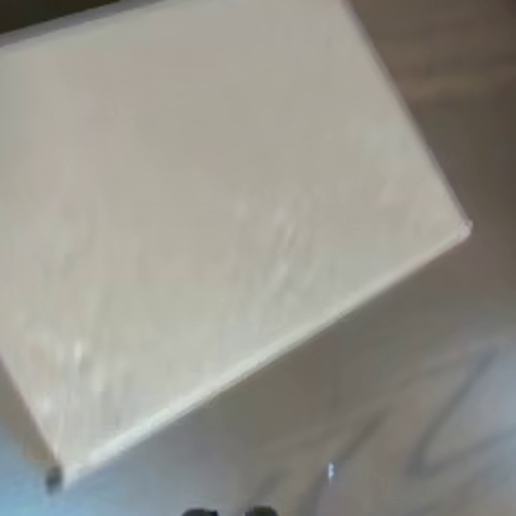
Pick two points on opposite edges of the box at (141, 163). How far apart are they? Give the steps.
Real size ≈ 14.8 cm
Endpoints: (63, 21), (255, 371)
Apparent size = √((255 - 63)² + (371 - 21)²) = 399 px
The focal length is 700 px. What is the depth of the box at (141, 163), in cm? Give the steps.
Depth = focal length × real size / apparent size = 700 × 14.8 / 399 = 26.0 cm
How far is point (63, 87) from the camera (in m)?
0.242
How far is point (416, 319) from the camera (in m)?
0.467
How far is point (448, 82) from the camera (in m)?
0.482
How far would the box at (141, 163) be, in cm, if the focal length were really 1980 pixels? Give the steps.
Depth = focal length × real size / apparent size = 1980 × 14.8 / 399 = 73.4 cm
